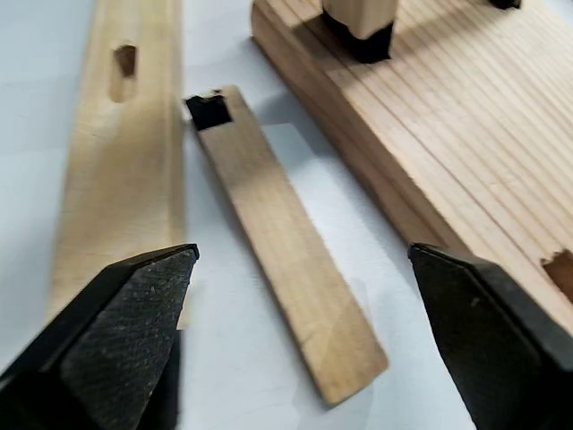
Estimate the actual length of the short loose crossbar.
Best guess, 0.144 m.
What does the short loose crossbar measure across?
Probably around 0.028 m.
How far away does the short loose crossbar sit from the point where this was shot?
0.109 m.
